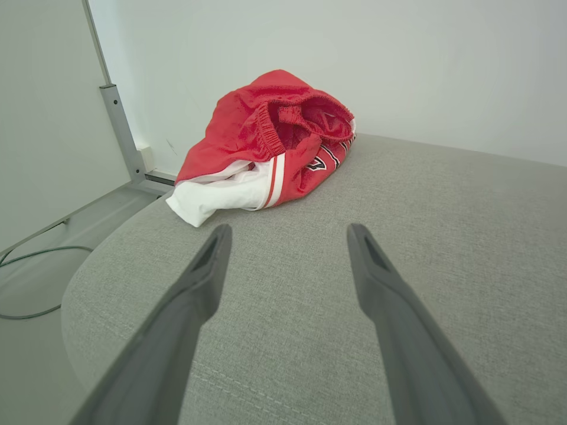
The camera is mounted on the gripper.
(1) Does the camera see the spot at (88,170) from a shorter distance than the spot at (146,200)? (Y/N)
Solution: Y.
(2) Could you figure out which of the spot at (243,36) and the spot at (22,400) is farther away? Reply in plain English.
Solution: Of the spot at (243,36) and the spot at (22,400), the camera is farther from the spot at (243,36).
(3) Which is closer: the spot at (96,159), the spot at (177,161)? Reply in plain English.
Solution: Of the spot at (96,159) and the spot at (177,161), nearest the camera position is the spot at (96,159).
(4) What's the distance from my viewpoint to the spot at (407,64), in centimetres? Reply in plain English.
Solution: The spot at (407,64) sits 58.9 cm from the camera.
(5) The spot at (96,159) and the spot at (22,400): distance, in centimetres? Reply in plain English.
Solution: The distance separating the spot at (96,159) and the spot at (22,400) is roughly 61.7 cm.
(6) Could you tell me how far apart the spot at (177,161) and the spot at (407,64) really are, in centimetres? Reply in plain English.
Solution: distance from the spot at (177,161) to the spot at (407,64) is roughly 74.1 cm
